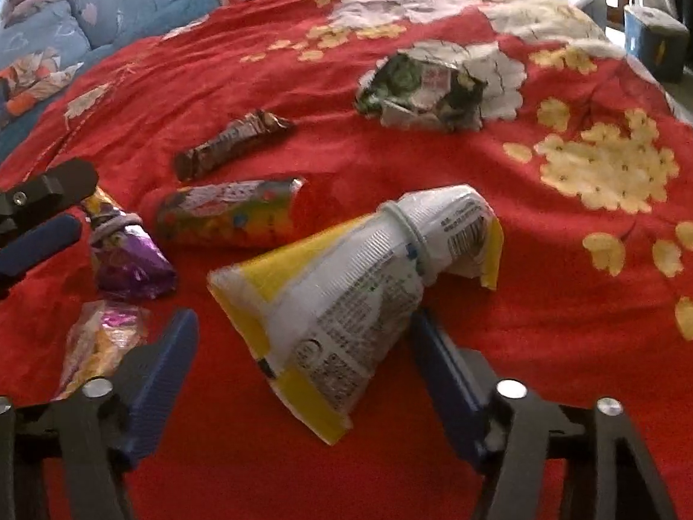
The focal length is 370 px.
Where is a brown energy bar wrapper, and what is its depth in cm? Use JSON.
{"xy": [255, 129], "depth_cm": 22.7}
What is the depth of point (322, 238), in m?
0.120
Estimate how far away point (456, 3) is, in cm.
29.3
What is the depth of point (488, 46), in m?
0.210
